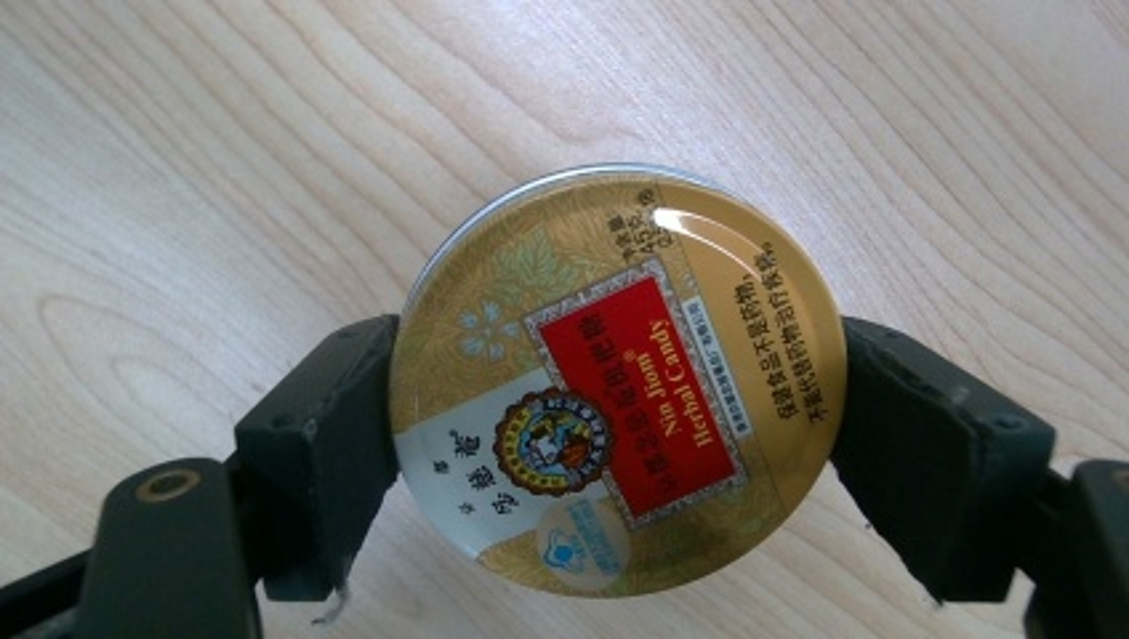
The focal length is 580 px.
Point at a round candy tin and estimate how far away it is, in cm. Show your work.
Location: (621, 355)
Edge pixels: (392, 380), (845, 380)
Size in pixels = 845 − 392 = 453 px
Real size ≈ 6.0 cm
Depth = focal length × real size / size in pixels = 580 × 6.0 / 453 = 7.7 cm
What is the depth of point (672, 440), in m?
0.077
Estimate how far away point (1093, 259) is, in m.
0.152
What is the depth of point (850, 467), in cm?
8.4
